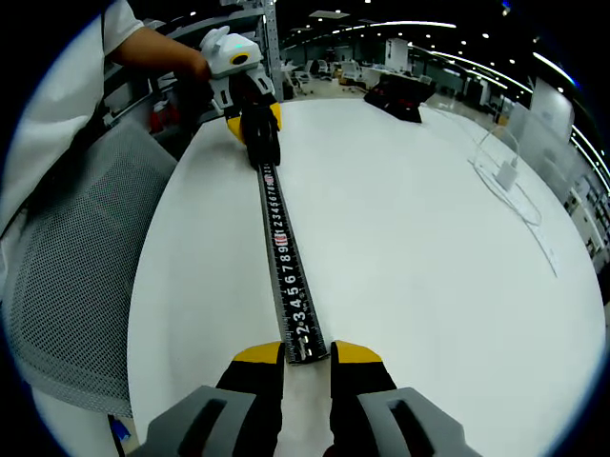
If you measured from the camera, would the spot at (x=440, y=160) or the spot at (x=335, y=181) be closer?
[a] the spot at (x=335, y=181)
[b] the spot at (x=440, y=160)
a
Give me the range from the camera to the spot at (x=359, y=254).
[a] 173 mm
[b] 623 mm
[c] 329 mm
a
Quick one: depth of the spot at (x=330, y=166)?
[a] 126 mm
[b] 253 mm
b
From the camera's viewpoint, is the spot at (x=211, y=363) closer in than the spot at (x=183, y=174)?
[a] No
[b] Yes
b
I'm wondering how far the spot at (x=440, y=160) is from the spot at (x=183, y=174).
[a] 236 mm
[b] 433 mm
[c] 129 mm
b
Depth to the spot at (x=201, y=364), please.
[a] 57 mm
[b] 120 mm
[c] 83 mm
b
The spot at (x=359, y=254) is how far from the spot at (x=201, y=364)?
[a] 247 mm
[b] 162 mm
b
